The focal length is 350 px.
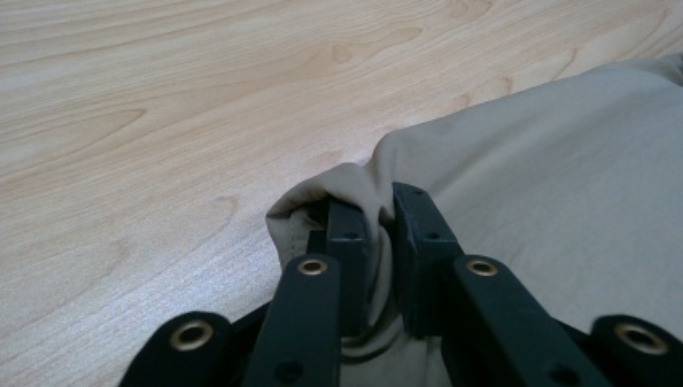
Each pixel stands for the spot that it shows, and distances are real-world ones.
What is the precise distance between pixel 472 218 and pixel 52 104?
0.19 m

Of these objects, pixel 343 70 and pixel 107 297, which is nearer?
pixel 107 297

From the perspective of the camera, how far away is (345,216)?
3.57 inches

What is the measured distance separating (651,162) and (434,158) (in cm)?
13.1

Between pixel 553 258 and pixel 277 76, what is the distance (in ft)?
0.51

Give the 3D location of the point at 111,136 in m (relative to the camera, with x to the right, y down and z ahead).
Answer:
(-0.099, -0.025, 0.151)

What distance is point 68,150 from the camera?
145mm

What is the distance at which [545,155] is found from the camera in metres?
0.18

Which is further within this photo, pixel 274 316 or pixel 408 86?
pixel 408 86

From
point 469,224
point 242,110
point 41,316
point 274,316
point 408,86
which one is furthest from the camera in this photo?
point 408,86

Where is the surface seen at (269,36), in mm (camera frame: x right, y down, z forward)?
(-39, -87, 194)

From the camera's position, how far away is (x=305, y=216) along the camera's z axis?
0.12 meters

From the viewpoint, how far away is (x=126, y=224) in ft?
0.43

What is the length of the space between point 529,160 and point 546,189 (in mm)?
16

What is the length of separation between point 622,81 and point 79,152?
0.29m

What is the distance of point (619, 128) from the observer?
0.641 ft

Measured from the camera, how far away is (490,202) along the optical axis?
15.8 centimetres

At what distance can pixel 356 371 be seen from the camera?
95 mm

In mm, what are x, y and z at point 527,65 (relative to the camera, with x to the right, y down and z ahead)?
(113, -77, 208)

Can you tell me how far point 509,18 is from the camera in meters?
0.23

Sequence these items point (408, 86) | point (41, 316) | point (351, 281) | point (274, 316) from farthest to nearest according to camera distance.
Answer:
point (408, 86), point (41, 316), point (351, 281), point (274, 316)

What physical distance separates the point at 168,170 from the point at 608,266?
196mm

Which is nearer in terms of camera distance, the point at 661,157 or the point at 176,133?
the point at 176,133
